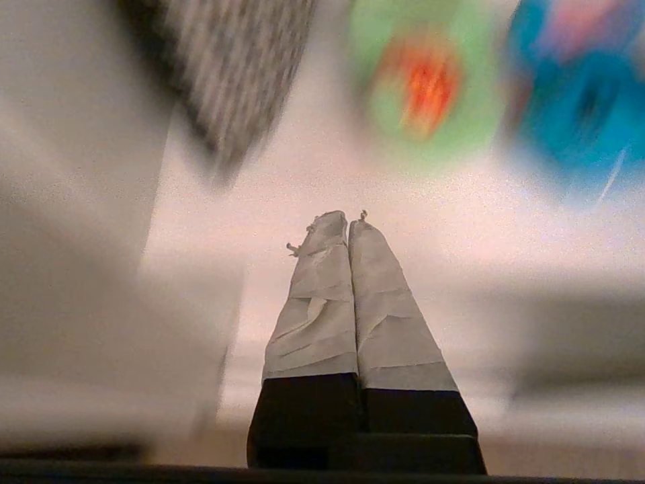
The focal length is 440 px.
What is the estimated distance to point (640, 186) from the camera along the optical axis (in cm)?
36.9

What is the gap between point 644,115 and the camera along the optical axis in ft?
1.022

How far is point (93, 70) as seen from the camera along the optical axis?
23.9 centimetres

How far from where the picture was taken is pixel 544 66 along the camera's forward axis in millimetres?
345

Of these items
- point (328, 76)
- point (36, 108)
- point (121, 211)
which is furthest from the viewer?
point (328, 76)

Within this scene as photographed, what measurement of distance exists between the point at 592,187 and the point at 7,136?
384 millimetres

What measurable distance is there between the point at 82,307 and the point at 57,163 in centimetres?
9.8

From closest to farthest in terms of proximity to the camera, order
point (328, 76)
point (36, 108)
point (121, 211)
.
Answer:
point (36, 108)
point (121, 211)
point (328, 76)

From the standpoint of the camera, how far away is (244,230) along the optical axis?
34.0cm

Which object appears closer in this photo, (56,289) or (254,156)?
(56,289)

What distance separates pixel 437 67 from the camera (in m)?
0.333

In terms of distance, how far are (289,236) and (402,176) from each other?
108 millimetres

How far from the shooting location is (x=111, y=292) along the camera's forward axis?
30.0 cm

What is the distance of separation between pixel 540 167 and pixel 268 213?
0.225m

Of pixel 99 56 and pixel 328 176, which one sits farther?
pixel 328 176

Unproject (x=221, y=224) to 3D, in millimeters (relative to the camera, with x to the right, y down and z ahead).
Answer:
(-79, -14, 341)

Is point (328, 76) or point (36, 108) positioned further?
point (328, 76)

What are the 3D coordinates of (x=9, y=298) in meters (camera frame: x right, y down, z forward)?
(-0.163, 0.029, 0.219)

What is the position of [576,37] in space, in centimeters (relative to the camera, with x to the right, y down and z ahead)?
(19.3, -15.5, 34.2)

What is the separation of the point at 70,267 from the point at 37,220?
0.134 feet

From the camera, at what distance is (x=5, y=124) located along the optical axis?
192 millimetres

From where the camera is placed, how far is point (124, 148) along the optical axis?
0.284 metres

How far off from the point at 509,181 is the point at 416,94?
0.109 m
